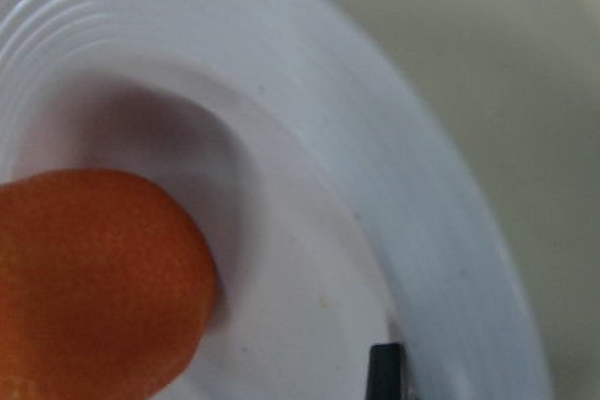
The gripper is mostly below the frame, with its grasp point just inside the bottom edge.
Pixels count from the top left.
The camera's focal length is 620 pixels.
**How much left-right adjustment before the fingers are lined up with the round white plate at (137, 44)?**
left: 7.4 centimetres

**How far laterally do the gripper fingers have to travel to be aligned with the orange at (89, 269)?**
left: 8.8 centimetres

